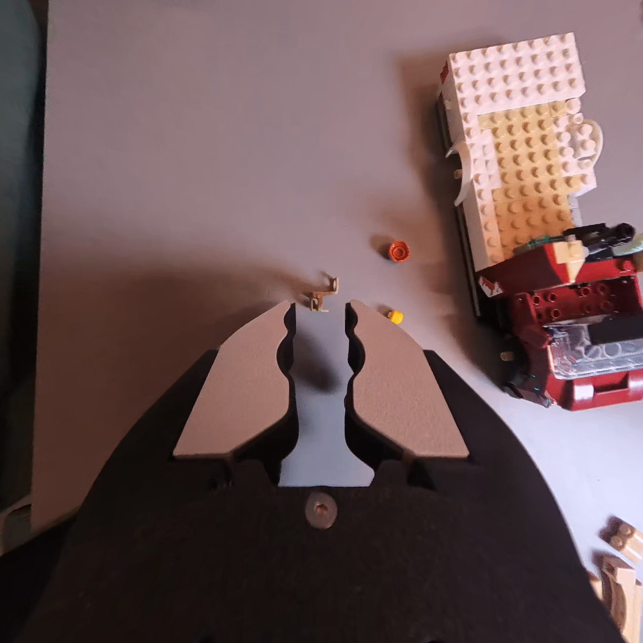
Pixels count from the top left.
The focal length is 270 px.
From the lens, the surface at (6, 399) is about 15.5 centimeters away.
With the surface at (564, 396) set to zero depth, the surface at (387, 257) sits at 3.7 centimeters.
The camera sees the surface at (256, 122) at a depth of 16.3 centimeters.
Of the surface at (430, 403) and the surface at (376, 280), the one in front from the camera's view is the surface at (430, 403).
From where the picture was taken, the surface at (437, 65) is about 16.3 centimeters away.
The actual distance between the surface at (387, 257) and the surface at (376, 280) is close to 1.6 centimeters.
